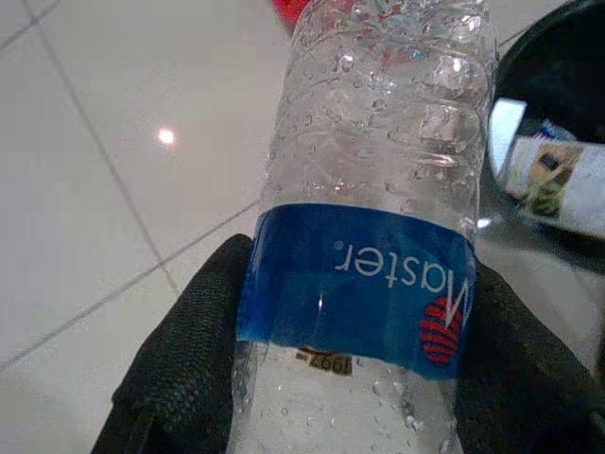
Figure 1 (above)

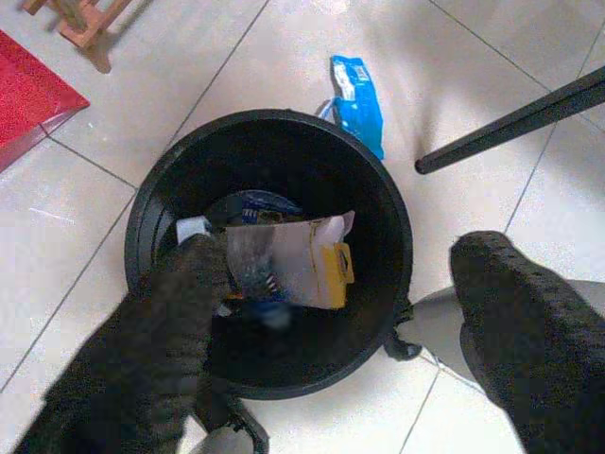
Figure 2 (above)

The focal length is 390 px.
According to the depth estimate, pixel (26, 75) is 51.2 cm from the camera.
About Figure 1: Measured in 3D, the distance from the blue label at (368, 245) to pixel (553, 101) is 58.6 cm.
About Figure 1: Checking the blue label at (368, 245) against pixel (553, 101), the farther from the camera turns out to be pixel (553, 101).
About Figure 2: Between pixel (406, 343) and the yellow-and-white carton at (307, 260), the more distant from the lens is pixel (406, 343).
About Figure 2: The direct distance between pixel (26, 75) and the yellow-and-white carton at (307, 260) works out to 45.1 cm.
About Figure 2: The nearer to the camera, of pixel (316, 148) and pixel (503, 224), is pixel (316, 148).
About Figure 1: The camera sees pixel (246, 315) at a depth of 7.3 cm.
